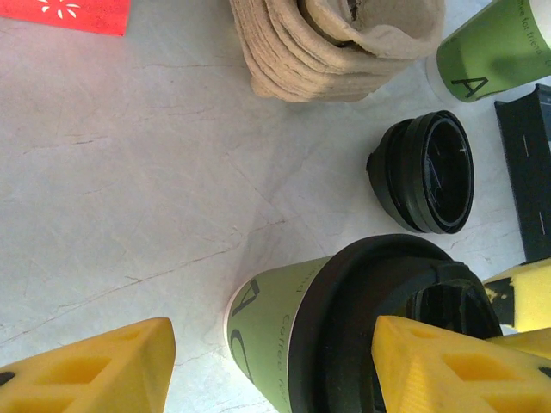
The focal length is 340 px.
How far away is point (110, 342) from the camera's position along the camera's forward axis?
0.246 feet

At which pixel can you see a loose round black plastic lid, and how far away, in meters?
(426, 173), 0.224 meters

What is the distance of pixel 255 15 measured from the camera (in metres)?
0.172

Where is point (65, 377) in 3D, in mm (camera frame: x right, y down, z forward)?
(-42, 35, 69)

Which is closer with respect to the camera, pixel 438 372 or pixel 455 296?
pixel 438 372

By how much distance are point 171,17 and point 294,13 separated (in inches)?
3.97

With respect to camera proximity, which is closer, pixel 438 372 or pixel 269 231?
pixel 438 372

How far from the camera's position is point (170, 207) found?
0.641ft

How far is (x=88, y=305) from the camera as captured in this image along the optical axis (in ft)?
0.555

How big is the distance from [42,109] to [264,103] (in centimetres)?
13.2

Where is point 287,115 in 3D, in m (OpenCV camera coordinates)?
(0.012, -0.066, 0.243)

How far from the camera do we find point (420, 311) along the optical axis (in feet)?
0.383

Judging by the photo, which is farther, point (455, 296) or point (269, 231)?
point (269, 231)

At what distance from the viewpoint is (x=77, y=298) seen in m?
0.167

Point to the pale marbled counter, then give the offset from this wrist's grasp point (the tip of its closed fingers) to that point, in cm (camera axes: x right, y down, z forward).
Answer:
(128, 189), offset (-7.9, -4.5, 9.4)

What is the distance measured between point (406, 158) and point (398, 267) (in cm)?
13.7

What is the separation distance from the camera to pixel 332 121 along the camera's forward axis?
10.27 inches

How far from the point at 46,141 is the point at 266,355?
6.00 inches

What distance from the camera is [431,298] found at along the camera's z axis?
0.120 meters
